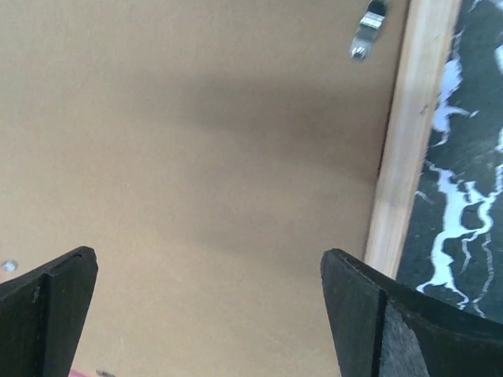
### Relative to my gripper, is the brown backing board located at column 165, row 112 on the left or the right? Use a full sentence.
To bring the tool in line with the brown backing board located at column 165, row 112, nudge it left.

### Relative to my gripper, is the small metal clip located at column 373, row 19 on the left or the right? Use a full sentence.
To bring the tool in line with the small metal clip located at column 373, row 19, nudge it right.

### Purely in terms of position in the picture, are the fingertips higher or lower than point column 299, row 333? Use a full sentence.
In the picture, the fingertips appear higher than point column 299, row 333.

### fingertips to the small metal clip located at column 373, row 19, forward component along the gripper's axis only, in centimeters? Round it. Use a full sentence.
In the pointing direction, the distance still to close between the jaws and the small metal clip located at column 373, row 19 is 8 centimeters.

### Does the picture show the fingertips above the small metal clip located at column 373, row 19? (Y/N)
N.

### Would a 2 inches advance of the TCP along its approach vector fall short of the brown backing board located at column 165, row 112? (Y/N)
Y

